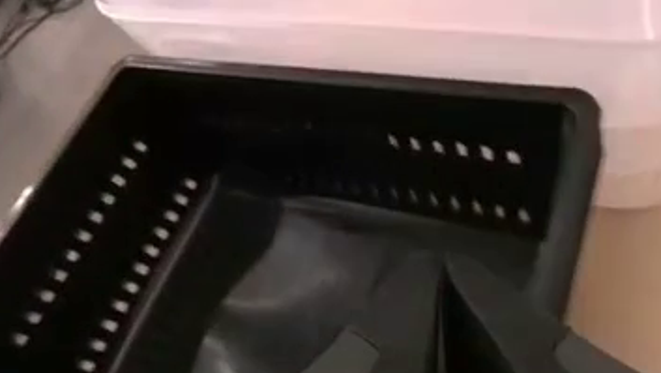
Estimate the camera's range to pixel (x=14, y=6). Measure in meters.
Approximately 2.824m

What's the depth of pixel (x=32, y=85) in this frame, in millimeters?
Approximately 2383mm

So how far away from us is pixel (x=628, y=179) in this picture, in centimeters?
Approximately 16.2cm

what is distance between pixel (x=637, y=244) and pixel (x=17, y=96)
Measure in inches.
Approximately 101.6in

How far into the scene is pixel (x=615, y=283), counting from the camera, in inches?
Approximately 6.5in

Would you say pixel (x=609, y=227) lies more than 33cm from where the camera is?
Nope

